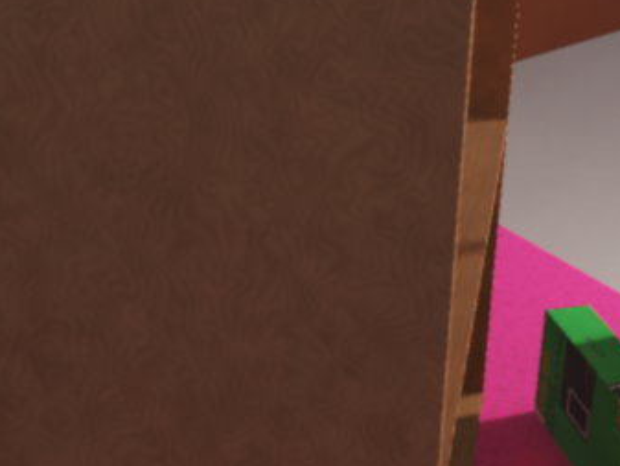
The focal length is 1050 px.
**What distance separates the box at pixel x=608, y=413 from the camera, in cm?**
76.8

**So how far away from us is the spot at pixel x=398, y=216 in this picture, in cm?**
32.9

**How much distance separates the camera from the spot at pixel x=444, y=350, in cm?**
34.5

